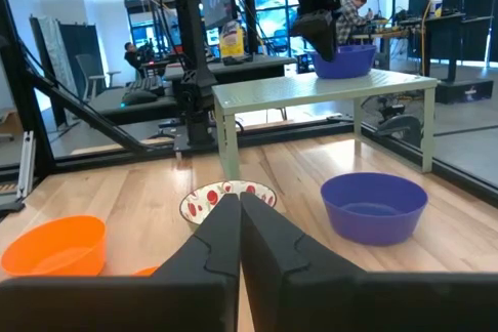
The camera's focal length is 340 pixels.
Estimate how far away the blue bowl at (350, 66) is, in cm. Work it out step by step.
Physical size: about 10.2 cm
Edge pixels: (314, 65), (374, 59)
Size in pixels = sqrt((374 - 314)^2 + (65 - 59)^2) = 60 px
Depth = focal length * physical size / size in pixels = 340 * 10.2 / 60 = 57.8 cm
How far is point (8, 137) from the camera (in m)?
3.768
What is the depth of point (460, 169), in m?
0.498
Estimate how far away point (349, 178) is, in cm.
45.5
